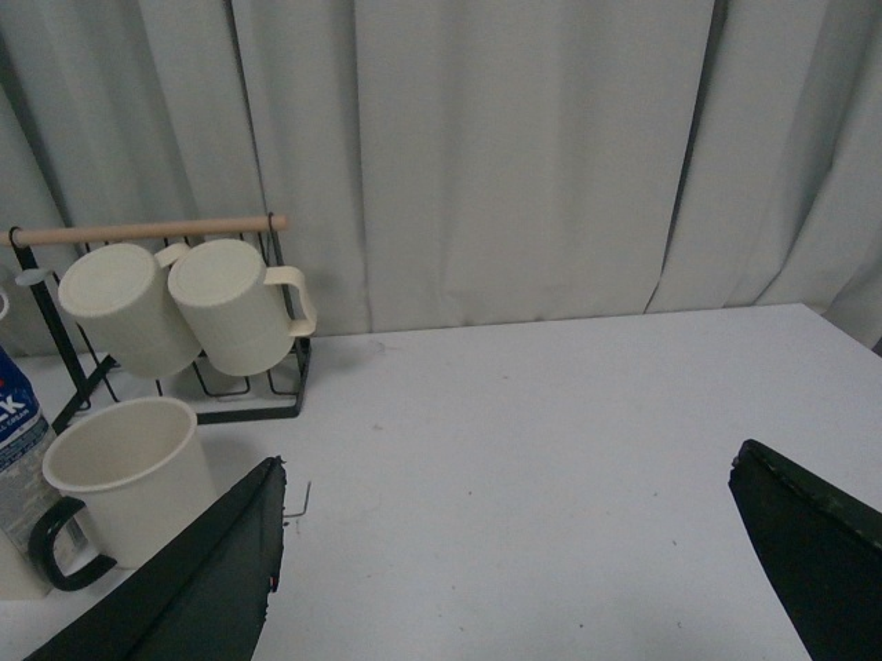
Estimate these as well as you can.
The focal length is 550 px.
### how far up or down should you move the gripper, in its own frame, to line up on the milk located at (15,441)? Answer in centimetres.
14.3 centimetres down

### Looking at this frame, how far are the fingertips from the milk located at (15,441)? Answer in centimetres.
around 34.1 centimetres

